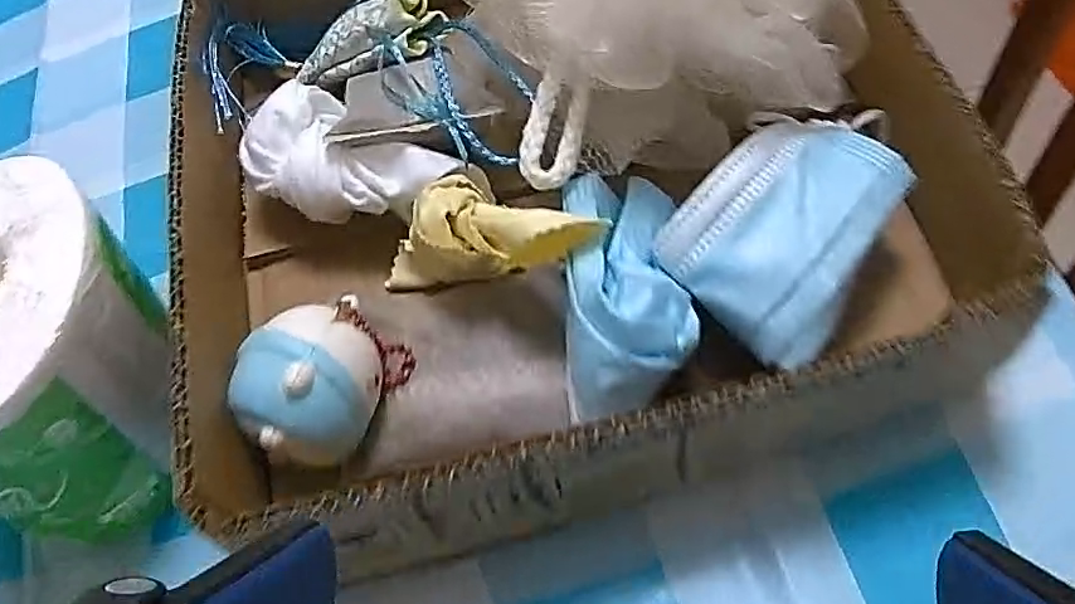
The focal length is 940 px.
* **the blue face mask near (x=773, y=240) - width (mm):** 54
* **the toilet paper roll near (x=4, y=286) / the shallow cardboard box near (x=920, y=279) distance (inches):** 11.8
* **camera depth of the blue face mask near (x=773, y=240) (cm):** 28.1
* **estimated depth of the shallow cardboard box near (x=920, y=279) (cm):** 32.4
